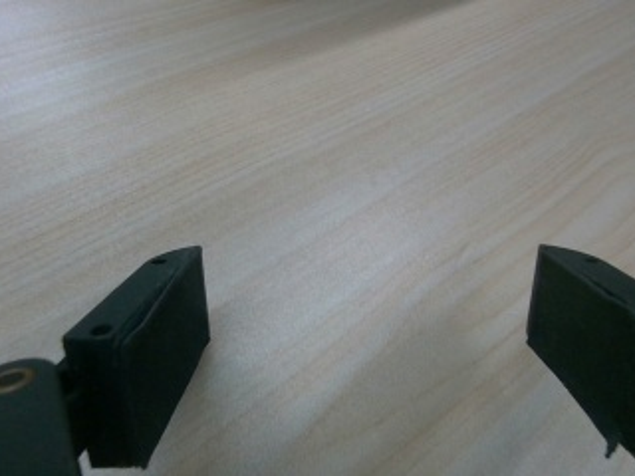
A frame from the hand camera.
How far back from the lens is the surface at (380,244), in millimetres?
129
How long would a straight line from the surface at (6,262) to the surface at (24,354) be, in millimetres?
26
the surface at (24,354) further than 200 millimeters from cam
no
